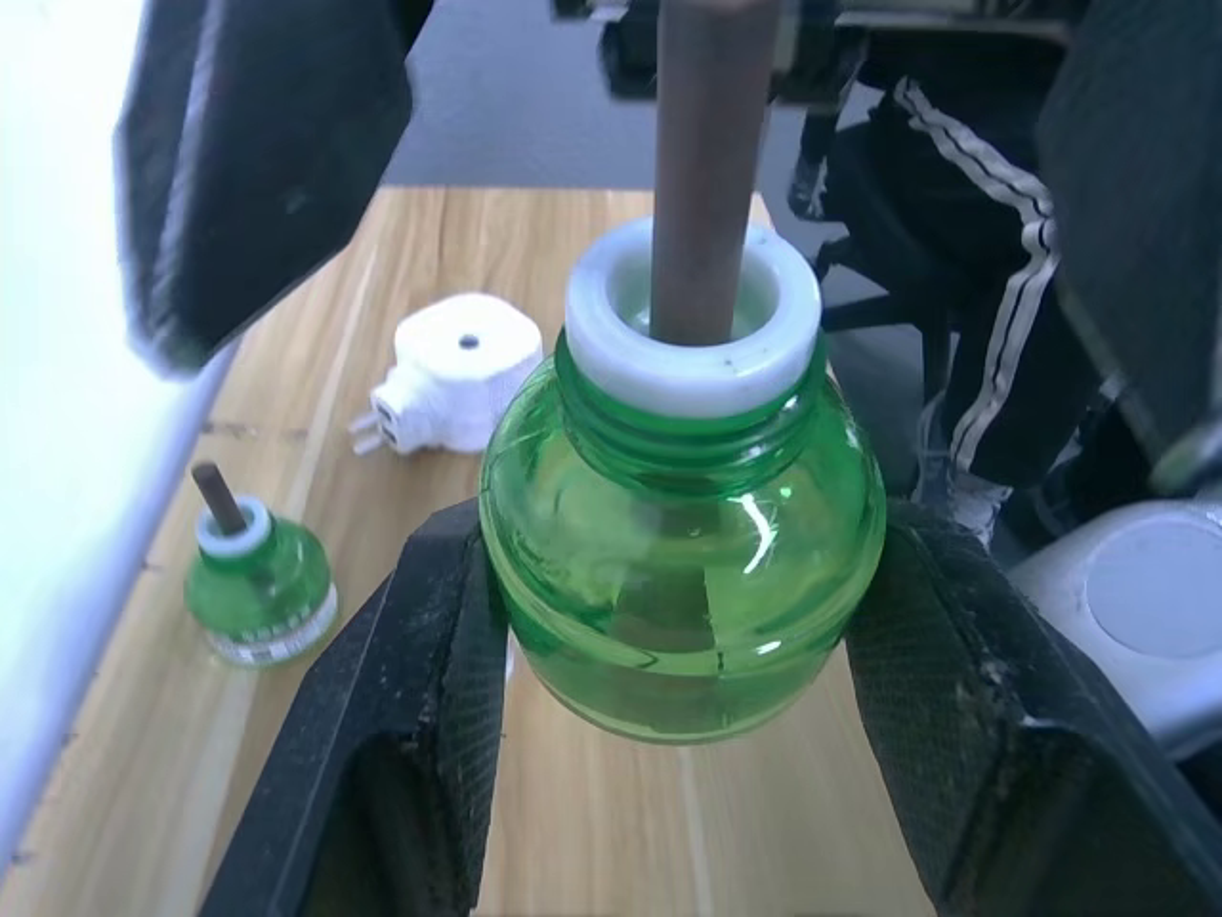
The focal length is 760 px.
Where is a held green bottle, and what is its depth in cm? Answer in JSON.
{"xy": [682, 556], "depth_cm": 6.8}
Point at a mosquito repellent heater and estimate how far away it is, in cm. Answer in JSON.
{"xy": [453, 377], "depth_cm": 29.1}
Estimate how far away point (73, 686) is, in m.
0.24
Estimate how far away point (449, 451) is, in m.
0.31
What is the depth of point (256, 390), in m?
0.33
